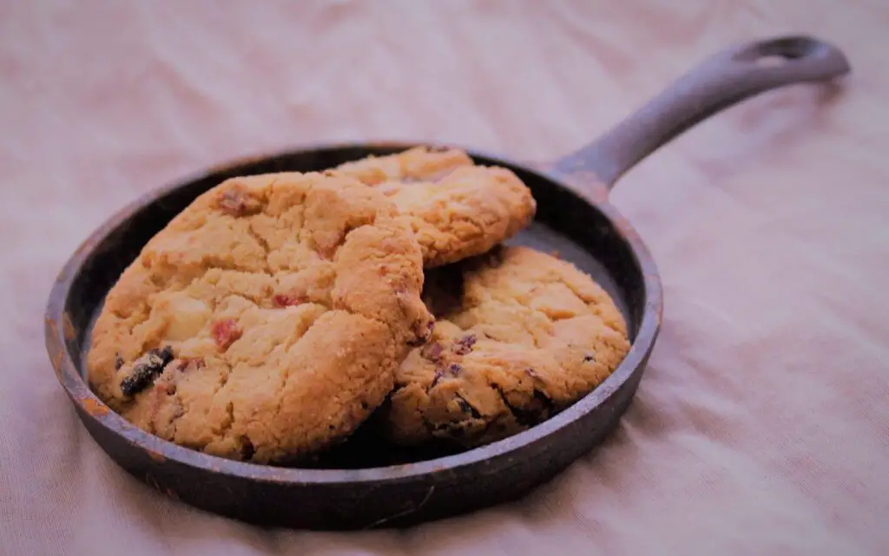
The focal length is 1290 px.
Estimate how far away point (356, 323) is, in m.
0.253
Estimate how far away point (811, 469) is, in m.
0.277
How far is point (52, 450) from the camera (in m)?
0.283
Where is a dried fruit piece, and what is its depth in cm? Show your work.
Position in the image: (146, 370)
Edge pixels: (122, 393), (170, 346)
Apparent span = √((170 - 122)² + (393 - 346)²) = 67 px
Actual span ≈ 1.4 cm
Distance = focal length · actual span / apparent span = 1290 · 1.4 / 67 = 27.0 cm
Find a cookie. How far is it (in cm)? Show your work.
Position in the image: (263, 317)
Edge pixels: (103, 400), (415, 239)
Apparent span = √((415 - 103)² + (400 - 239)²) = 351 px
Actual span ≈ 7.2 cm
Distance = focal length · actual span / apparent span = 1290 · 7.2 / 351 = 26.5 cm
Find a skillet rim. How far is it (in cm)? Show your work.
Position in the image: (369, 474)
Edge pixels: (53, 367), (658, 313)
Apparent span = √((658 - 53)² + (367 - 313)²) = 607 px
Actual span ≈ 12.4 cm
Distance = focal length · actual span / apparent span = 1290 · 12.4 / 607 = 26.4 cm
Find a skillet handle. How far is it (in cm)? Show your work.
Position in the image: (702, 100)
Edge pixels: (553, 172), (827, 43)
Apparent span = √((827 - 553)² + (172 - 43)²) = 303 px
Actual span ≈ 8.6 cm
Distance = focal length · actual span / apparent span = 1290 · 8.6 / 303 = 36.6 cm
